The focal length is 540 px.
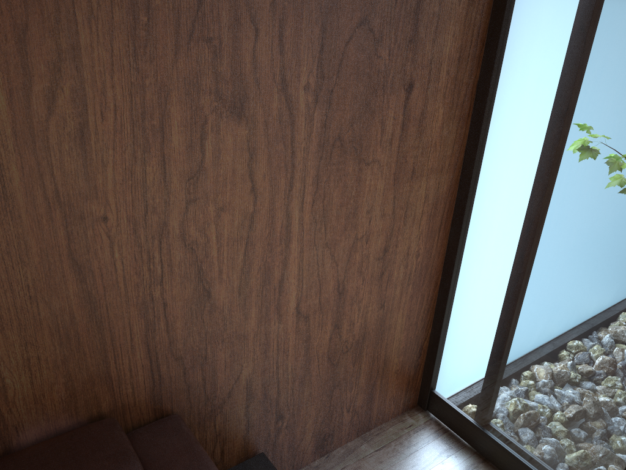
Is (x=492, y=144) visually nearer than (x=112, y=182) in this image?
No

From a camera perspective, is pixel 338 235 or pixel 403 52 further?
pixel 338 235

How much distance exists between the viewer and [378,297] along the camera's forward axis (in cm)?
172

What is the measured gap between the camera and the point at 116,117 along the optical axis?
1.02 meters

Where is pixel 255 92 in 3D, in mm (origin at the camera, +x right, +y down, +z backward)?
(-144, -315, -1174)

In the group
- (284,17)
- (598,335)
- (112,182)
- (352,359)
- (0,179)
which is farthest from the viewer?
(352,359)

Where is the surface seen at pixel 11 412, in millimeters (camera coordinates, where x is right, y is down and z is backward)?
(-639, 358, -1117)

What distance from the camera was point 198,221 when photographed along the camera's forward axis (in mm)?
1213

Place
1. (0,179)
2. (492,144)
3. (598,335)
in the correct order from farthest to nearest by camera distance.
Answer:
(492,144), (598,335), (0,179)

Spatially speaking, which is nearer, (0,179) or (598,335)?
(0,179)

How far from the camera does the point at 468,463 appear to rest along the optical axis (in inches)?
74.7

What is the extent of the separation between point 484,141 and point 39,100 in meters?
1.22

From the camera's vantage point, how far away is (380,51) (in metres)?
1.34

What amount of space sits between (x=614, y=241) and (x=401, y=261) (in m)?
0.60

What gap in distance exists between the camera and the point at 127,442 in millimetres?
1172

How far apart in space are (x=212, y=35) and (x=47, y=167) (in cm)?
40

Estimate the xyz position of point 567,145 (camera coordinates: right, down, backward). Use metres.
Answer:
(0.65, -0.25, -1.45)

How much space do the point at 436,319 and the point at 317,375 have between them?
52 centimetres

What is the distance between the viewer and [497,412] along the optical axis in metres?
1.83

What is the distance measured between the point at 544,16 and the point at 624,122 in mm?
350

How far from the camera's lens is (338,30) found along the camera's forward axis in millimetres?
1244

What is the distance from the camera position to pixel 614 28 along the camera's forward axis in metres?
1.30

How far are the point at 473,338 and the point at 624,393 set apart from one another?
498 millimetres
